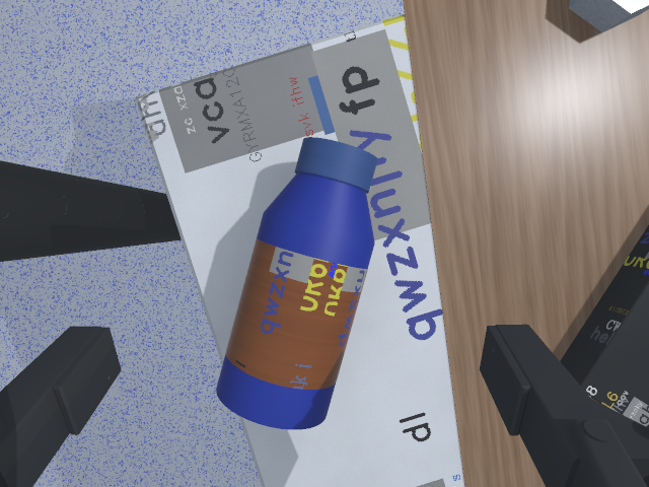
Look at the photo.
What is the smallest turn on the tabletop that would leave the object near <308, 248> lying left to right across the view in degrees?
about 75°
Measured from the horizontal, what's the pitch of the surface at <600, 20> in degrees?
about 90°
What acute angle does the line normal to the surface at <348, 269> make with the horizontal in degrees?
about 53°
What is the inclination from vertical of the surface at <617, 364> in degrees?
about 90°
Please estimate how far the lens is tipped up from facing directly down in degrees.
about 3°
